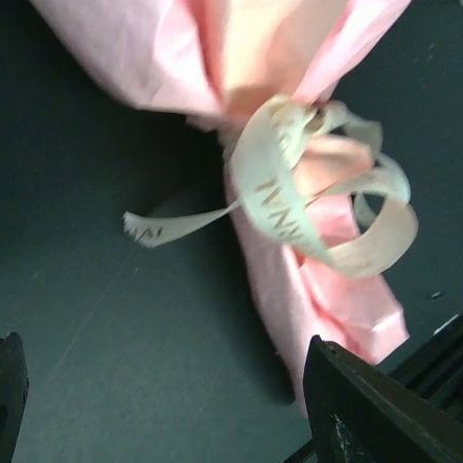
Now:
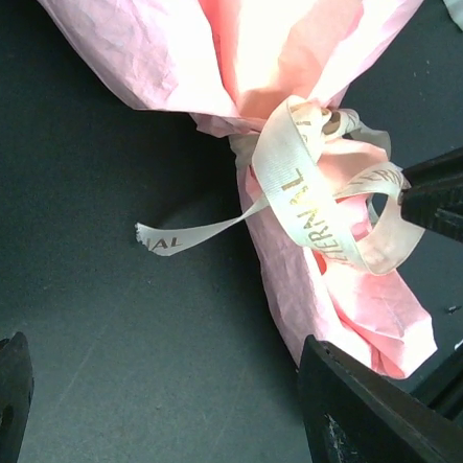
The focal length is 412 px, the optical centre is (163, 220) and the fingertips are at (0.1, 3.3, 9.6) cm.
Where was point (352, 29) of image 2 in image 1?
[338, 29]
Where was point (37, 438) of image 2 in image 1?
[27, 412]
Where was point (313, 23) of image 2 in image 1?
[298, 23]
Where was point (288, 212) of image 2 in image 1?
[261, 212]
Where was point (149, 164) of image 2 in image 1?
[138, 155]
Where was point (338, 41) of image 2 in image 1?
[323, 40]
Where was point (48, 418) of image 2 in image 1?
[37, 394]
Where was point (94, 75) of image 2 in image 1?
[83, 72]
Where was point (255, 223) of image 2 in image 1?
[239, 216]
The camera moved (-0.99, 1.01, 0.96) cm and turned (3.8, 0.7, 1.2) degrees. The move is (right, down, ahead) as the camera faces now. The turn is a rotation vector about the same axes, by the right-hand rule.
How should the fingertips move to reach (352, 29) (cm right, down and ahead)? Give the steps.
Match in image 1: (338, 29)
Lens distortion: small
Corrected for the turn = (338, 29) rotated by (-3.8, -0.7, -1.2) degrees = (324, 59)
Shift in y = 59 - 29 = 30 px
Pixels from centre = 59 - 220 = -161 px
Depth = (focal length * move down - pixels from centre * move ahead) / shift = (412 * 1.01 - (-161) * 0.96) / 30 = (416.12 - (-154.56)) / 30 = 570.68 / 30 = 19.0 cm
Right of the camera: about 8.9 cm
Down from the camera: about -8.9 cm
From the fingertips = (right, down, depth) - fingertips = (8.9, -8.9, 19.0) - (0.1, 3.3, 9.6) = (8.8, -12.2, 9.4) cm
Between the fingers? no
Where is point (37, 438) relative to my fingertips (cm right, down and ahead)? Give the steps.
Match in image 1: (27, 412)
Lens distortion: small
Corrected for the turn = (27, 412) rotated by (-3.8, -0.7, -1.2) degrees = (21, 450)
Shift in x = 21 - 37 = -16 px
Pixels from centre = 21 - 163 = -142 px
Depth = (focal length * move right - pixels from centre * move ahead) / shift = (412 * (-0.99) - (-142) * 0.96) / (-16) = (-407.88 - (-136.32)) / (-16) = -271.56 / (-16) = 17.0 cm
Right of the camera = (x - centre x) * depth / focal length = (37 - 163) * 17.0 / 412 = -5.2 cm
Down from the camera = (y - centre y) * depth / focal length = (438 - 220) * 17.0 / 412 = 9.0 cm
From the fingertips = (right, down, depth) - fingertips = (-5.2, 9.0, 17.0) - (0.1, 3.3, 9.6) = (-5.3, 5.7, 7.4) cm
Between the fingers? no
